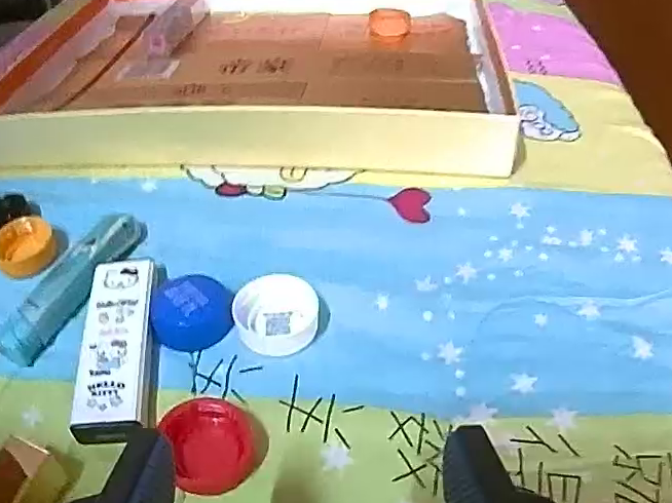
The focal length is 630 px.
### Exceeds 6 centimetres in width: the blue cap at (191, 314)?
nope

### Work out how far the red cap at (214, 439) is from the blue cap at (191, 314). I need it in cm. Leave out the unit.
4.9

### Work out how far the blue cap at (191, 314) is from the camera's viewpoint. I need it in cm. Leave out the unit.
22.2

